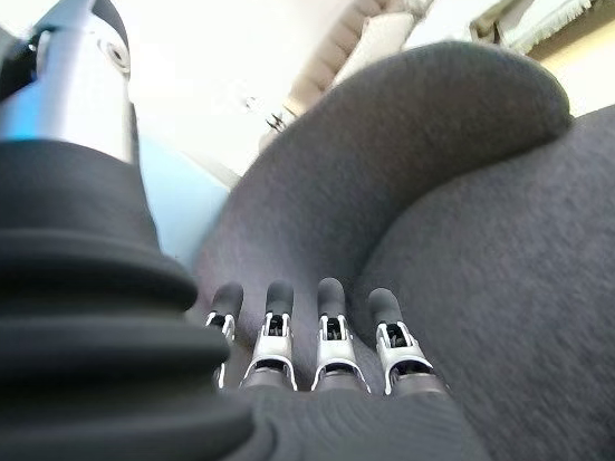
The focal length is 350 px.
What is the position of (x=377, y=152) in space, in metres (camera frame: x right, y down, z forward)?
(0.149, -0.167, 0.750)

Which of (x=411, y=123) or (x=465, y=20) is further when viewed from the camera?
(x=465, y=20)

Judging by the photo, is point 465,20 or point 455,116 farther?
point 465,20

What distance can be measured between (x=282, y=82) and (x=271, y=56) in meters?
0.139

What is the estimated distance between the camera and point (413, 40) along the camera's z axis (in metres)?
1.731

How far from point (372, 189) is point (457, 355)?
0.402 m

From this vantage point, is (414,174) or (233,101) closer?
(414,174)

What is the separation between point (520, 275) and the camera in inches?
17.85

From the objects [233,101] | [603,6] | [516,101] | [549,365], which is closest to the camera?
[549,365]

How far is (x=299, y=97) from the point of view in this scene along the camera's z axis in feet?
6.300

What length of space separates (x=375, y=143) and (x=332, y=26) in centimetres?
163.4

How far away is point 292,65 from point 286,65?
0.042m

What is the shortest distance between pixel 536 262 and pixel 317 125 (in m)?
0.492

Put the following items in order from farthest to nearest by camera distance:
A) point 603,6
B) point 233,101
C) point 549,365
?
point 233,101 > point 603,6 > point 549,365

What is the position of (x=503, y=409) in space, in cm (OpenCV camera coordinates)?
(19.7, 18.0, 37.7)

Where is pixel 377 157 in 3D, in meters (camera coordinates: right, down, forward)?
(0.150, -0.156, 0.754)

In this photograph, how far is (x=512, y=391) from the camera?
15.00 inches

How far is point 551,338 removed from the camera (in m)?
0.382

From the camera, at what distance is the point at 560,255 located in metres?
0.424

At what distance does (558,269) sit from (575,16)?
1011 mm

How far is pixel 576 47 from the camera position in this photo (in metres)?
1.099

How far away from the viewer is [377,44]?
1.842 m

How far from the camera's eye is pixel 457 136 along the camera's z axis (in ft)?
2.188
